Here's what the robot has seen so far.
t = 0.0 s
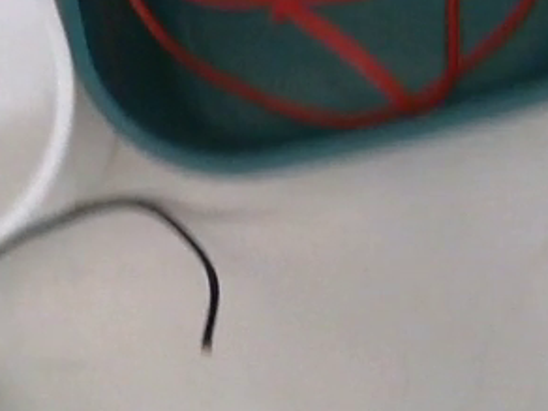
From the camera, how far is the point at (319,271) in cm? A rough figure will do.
Roughly 26cm.
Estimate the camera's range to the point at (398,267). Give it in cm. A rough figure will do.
26cm.
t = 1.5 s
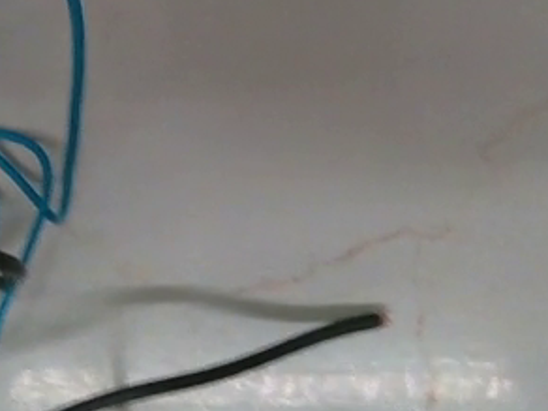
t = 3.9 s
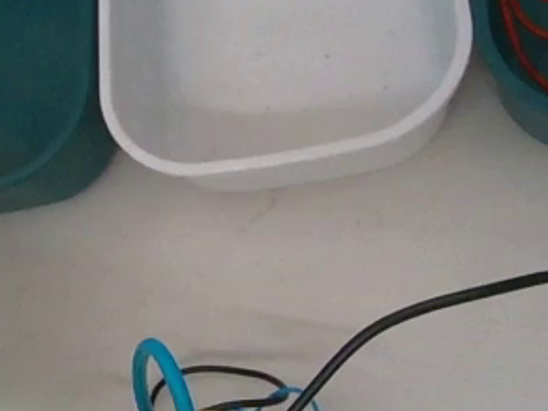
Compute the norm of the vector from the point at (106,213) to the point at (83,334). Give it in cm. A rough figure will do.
~7cm
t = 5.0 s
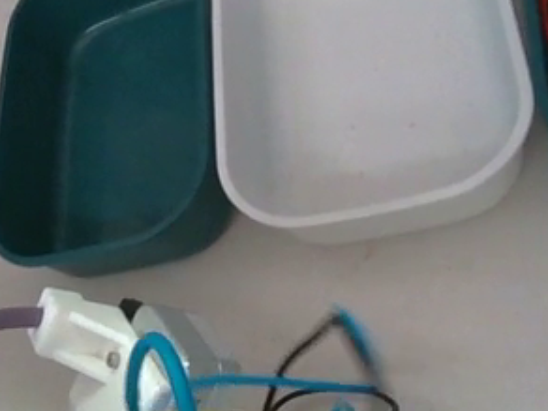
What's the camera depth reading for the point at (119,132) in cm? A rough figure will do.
I'd estimate 53cm.
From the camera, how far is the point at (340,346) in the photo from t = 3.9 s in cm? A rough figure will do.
Its depth is about 34cm.
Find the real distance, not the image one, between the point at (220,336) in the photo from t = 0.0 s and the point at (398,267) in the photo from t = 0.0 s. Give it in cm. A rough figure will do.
Best guess: 7cm.
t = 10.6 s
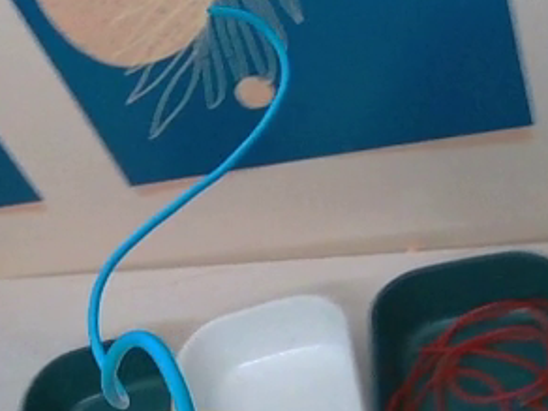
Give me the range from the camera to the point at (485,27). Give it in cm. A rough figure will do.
About 60cm from the camera.
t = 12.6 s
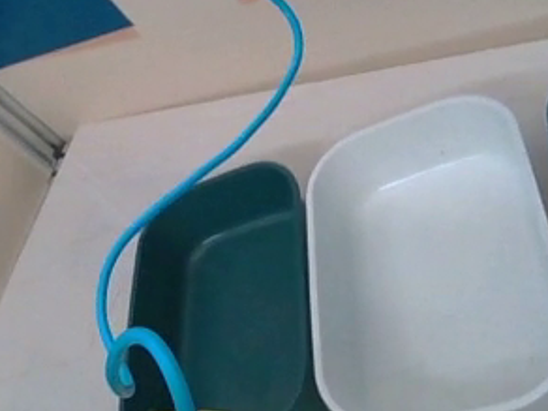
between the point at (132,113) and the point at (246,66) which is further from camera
That's the point at (132,113).
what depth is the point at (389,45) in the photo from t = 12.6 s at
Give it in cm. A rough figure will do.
71cm from the camera.
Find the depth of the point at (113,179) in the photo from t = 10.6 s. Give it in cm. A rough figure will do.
It's about 81cm away.
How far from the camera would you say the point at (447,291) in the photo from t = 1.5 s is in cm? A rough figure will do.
Depth: 15cm.
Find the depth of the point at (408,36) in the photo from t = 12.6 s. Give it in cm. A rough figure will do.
Roughly 69cm from the viewpoint.
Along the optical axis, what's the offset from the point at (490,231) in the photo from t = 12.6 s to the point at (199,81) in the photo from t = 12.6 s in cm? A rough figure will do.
Depth difference is 25cm.
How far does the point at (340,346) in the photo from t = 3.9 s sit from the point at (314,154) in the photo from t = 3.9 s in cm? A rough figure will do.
Around 9cm.
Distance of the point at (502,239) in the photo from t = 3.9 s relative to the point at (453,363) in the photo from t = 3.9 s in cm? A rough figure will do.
Estimated: 6cm.
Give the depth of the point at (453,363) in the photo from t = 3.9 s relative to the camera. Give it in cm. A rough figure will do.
Looks like 33cm.
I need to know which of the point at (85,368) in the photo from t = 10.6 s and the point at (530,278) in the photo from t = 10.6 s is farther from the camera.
That's the point at (85,368) in the photo from t = 10.6 s.
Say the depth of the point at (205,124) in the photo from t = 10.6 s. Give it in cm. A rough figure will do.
Close to 73cm.
